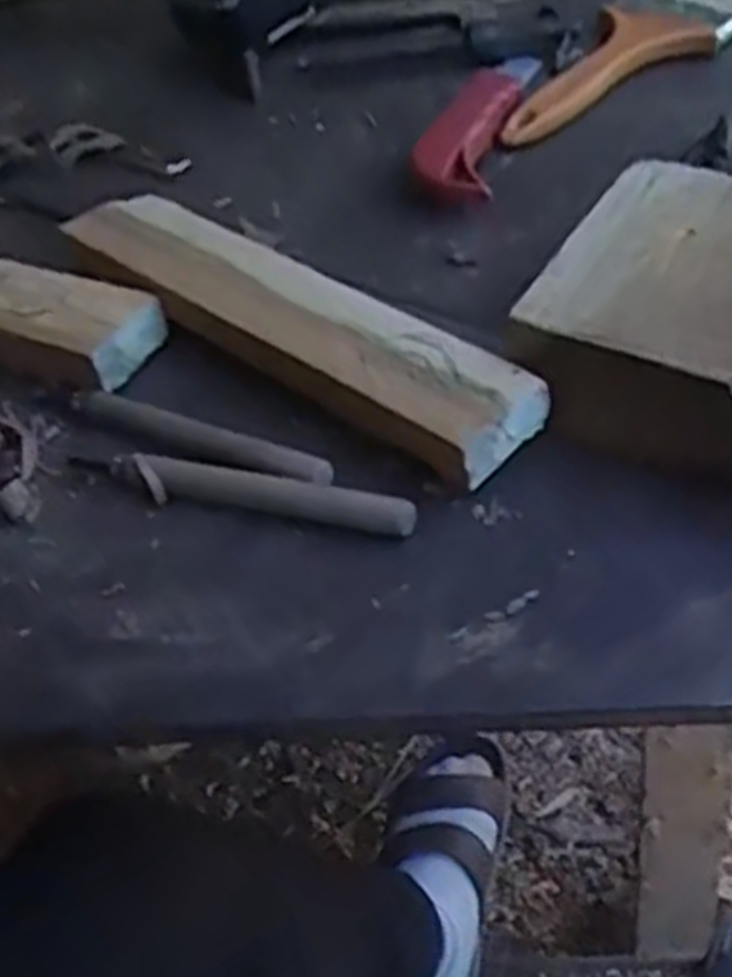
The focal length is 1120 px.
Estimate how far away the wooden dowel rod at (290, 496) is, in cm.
37.3
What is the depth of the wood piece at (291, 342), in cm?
40.6
